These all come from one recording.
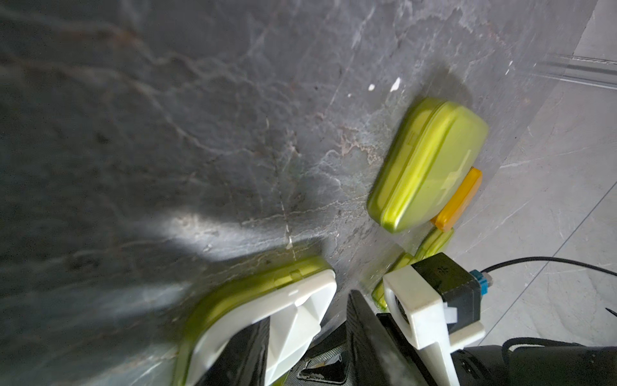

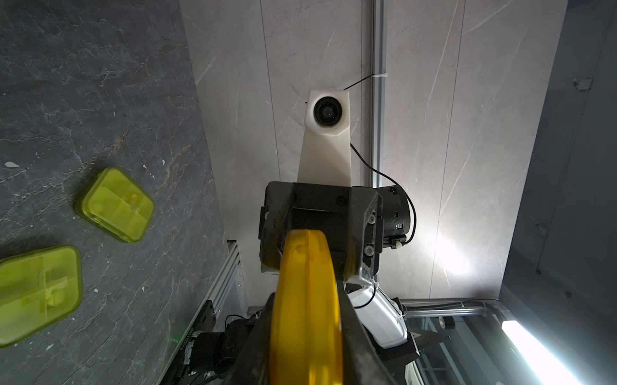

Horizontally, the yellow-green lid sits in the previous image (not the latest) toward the right.
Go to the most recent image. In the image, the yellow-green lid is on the left.
